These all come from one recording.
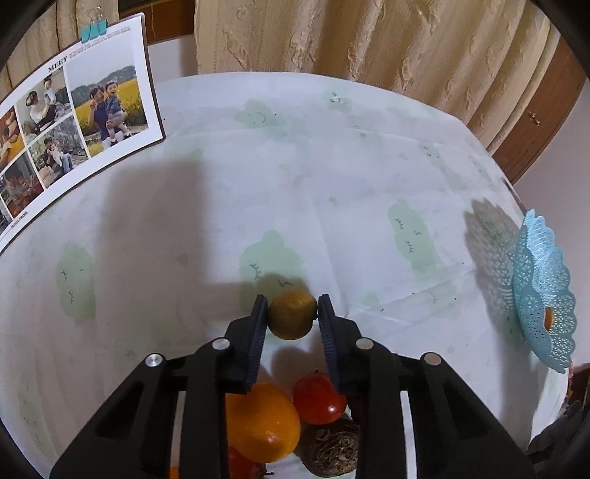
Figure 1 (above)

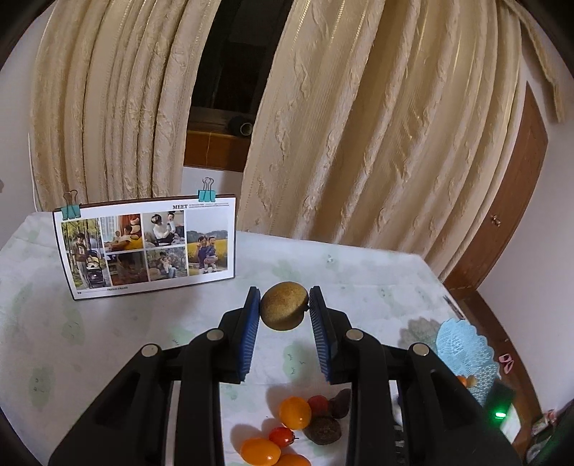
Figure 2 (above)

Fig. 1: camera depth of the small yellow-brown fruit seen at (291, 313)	108 mm
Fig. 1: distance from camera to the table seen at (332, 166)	194 mm
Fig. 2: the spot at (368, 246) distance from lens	778 mm
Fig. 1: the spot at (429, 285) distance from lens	153 mm
